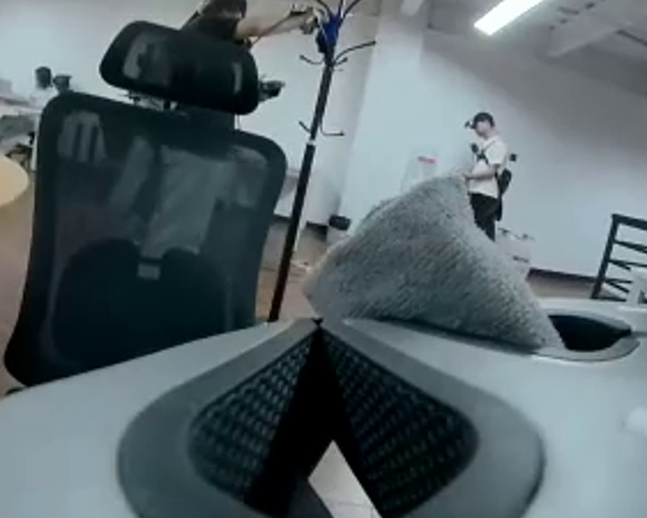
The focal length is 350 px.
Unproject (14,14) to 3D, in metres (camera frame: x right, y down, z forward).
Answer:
(-4.163, -2.907, 2.836)

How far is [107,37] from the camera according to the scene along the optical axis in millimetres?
3044

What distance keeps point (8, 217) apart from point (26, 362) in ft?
7.822

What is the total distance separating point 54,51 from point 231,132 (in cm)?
443.7

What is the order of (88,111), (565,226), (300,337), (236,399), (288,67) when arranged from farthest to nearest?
1. (565,226)
2. (288,67)
3. (88,111)
4. (300,337)
5. (236,399)

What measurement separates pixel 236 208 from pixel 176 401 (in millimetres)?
661

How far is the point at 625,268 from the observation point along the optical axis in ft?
8.826

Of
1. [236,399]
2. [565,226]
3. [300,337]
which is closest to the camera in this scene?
[236,399]

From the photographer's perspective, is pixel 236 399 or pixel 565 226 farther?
pixel 565 226

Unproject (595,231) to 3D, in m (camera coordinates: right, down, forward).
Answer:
(3.440, -0.154, 3.861)

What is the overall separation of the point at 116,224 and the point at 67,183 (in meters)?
0.119

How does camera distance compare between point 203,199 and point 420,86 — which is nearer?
point 203,199

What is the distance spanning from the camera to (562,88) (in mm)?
3388

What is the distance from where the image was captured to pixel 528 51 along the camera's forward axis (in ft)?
10.783

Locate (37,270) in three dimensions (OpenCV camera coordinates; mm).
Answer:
(-487, 49, 511)

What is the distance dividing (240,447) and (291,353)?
29mm

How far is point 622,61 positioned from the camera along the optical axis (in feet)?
10.487

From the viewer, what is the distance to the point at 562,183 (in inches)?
146.09

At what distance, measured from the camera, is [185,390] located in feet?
0.252

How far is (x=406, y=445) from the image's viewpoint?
3.31 inches

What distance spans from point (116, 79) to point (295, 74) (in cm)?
310.0

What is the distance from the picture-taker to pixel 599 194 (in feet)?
12.235
